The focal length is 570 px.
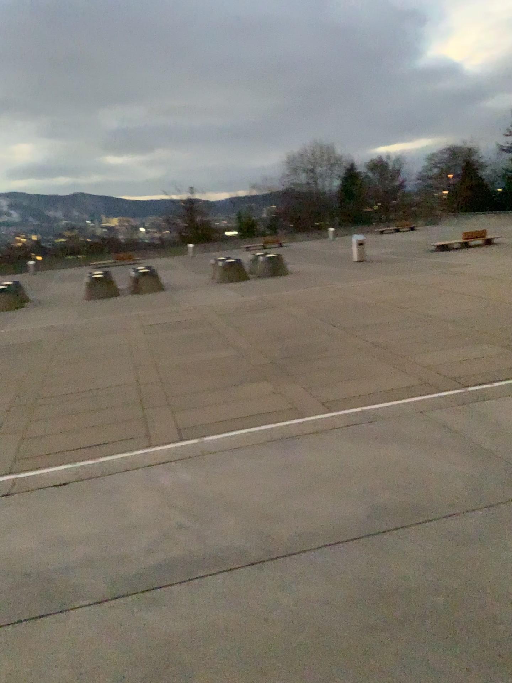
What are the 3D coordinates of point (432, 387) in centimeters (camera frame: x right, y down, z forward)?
(153, 46, 490)

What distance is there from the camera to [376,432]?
13.5 ft

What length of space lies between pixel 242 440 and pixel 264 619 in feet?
6.53

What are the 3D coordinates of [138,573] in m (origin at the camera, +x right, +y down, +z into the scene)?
(-0.55, 1.14, 2.70)

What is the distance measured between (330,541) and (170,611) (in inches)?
33.1

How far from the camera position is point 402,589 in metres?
2.39

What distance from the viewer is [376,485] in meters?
3.32

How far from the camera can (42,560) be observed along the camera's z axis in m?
2.89

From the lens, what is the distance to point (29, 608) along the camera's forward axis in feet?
8.28

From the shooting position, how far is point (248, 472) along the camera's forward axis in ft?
12.1

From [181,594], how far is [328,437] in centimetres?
190

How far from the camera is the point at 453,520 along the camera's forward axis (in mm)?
2861

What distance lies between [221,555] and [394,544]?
839 millimetres

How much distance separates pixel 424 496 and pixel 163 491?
5.15 ft

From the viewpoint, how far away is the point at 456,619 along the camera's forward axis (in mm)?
2203

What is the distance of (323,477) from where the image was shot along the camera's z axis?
3.50 meters

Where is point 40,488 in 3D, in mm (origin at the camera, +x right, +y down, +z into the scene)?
(-1420, 1019, 3748)
